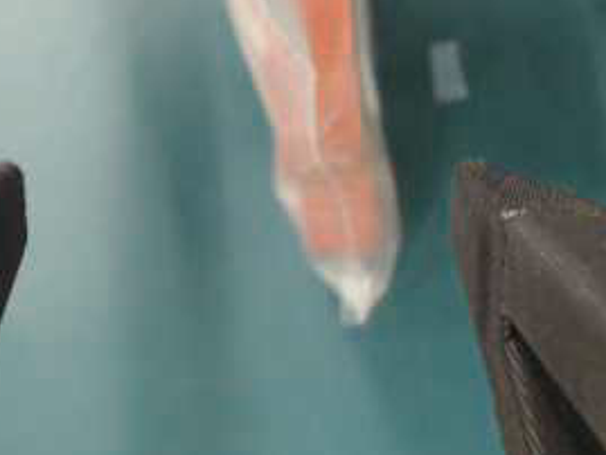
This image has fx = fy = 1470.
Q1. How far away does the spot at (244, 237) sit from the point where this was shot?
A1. 422 mm

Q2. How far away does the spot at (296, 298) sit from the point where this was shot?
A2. 415 mm

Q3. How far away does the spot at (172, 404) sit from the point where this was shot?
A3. 407 mm

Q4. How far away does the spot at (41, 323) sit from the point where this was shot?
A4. 417 mm

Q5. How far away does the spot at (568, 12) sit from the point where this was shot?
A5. 439 mm

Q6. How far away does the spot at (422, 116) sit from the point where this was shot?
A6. 431 mm

